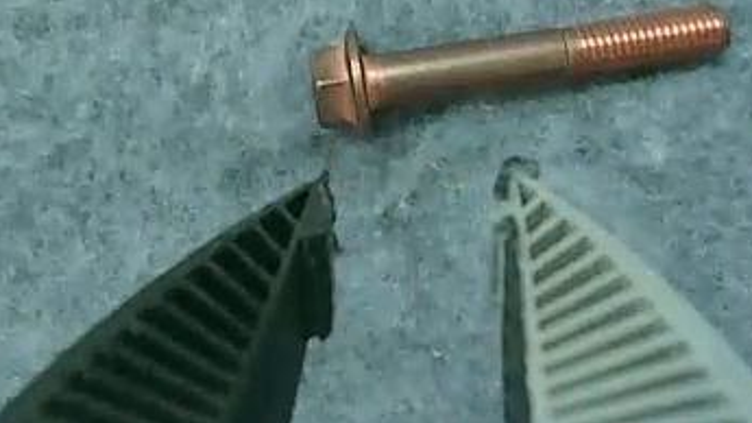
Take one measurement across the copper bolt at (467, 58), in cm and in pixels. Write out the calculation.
Physical size ≈ 7.4 cm
Edges: (313, 90), (716, 7)
Size in the image = √((716 − 313)² + (90 − 7)²) = 411 px
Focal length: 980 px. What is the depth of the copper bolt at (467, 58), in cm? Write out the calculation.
Distance = focal length × physical size / size in the image = 980 × 7.4 / 411 = 17.6 cm
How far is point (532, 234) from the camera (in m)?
0.11
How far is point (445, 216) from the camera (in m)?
0.19
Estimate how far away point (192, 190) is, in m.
0.19
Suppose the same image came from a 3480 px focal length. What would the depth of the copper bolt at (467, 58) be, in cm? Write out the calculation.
Distance = focal length × physical size / size in the image = 3480 × 7.4 / 411 = 62.7 cm
